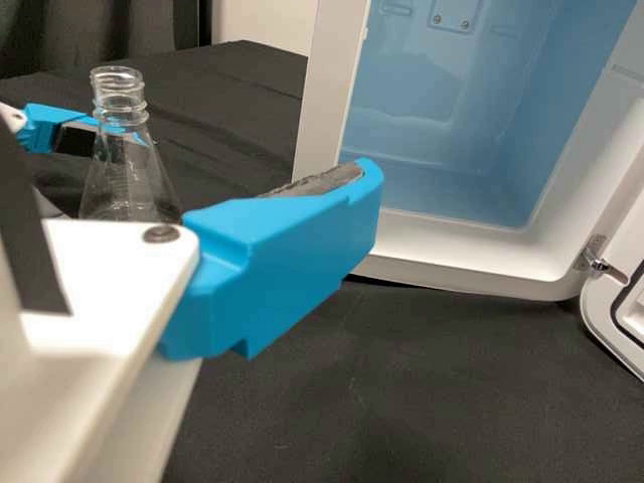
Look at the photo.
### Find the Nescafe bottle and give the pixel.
Can't see any Nescafe bottle

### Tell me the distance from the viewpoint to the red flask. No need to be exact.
Not visible

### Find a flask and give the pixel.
121,151

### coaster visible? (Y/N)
N

